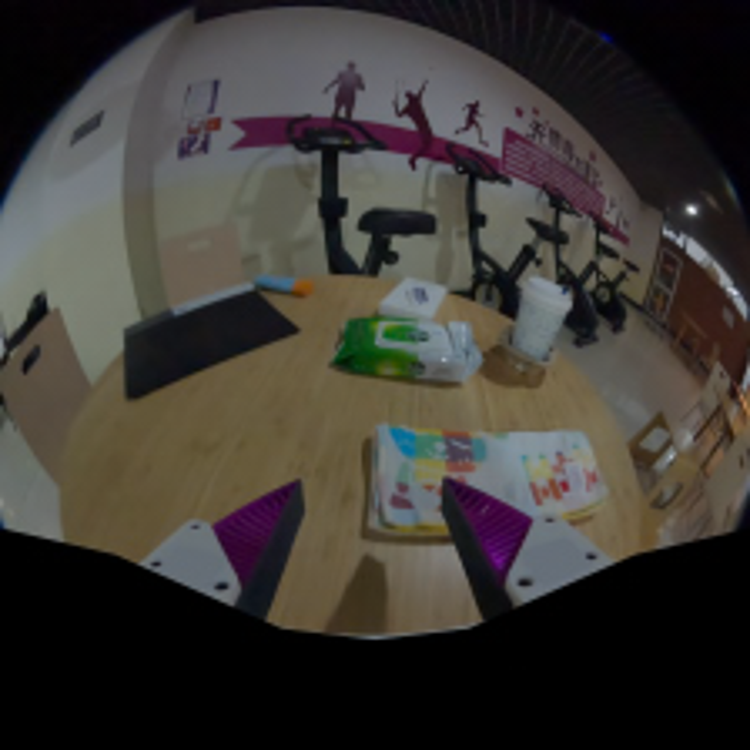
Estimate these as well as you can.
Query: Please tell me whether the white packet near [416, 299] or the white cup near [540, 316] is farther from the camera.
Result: the white packet
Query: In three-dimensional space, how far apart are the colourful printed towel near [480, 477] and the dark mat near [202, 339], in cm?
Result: ~46.9 centimeters
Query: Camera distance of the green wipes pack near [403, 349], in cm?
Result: ~41.1 centimeters
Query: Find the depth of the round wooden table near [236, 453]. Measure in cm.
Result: ~28.8 centimeters
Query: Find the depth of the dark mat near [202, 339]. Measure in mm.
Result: ~440 millimeters
